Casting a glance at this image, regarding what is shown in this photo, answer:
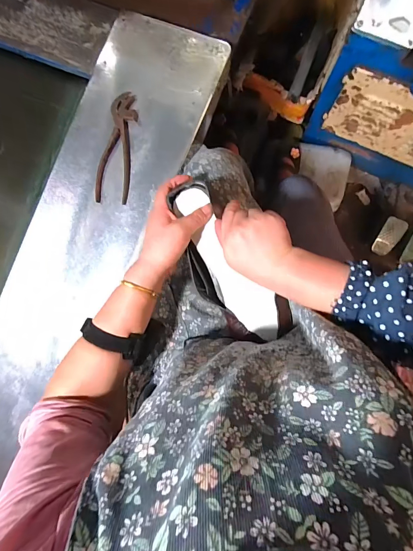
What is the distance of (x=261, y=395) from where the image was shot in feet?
0.93

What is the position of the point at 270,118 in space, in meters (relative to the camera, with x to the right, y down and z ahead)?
(0.204, -0.498, 0.980)

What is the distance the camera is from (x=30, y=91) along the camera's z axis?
595 mm

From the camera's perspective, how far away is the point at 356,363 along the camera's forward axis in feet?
0.86

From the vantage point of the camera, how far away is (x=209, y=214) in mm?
428

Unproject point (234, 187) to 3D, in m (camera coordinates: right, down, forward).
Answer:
(0.047, -0.147, 0.518)

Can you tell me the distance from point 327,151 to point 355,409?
1063 mm

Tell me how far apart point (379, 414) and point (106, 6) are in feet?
2.56

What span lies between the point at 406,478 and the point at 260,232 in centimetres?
26.4

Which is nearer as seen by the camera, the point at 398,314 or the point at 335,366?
the point at 335,366

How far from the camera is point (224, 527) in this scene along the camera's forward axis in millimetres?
166

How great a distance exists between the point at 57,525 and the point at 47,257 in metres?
0.45

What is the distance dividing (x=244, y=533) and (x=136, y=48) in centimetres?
69.1

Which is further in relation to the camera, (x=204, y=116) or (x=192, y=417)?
(x=204, y=116)

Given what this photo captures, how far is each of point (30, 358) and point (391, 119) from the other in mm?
1035

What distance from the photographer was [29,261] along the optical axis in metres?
0.57

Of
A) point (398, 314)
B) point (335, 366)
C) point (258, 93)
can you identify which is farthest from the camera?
point (258, 93)

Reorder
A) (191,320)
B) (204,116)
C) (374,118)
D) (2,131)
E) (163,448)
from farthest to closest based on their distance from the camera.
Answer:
(374,118)
(2,131)
(204,116)
(191,320)
(163,448)

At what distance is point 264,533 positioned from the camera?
0.16 metres

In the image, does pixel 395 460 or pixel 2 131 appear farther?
pixel 2 131

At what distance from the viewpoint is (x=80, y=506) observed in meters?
0.22

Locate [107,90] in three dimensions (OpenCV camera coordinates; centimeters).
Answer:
(-18.0, -33.7, 56.3)

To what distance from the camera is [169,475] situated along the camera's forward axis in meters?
0.21
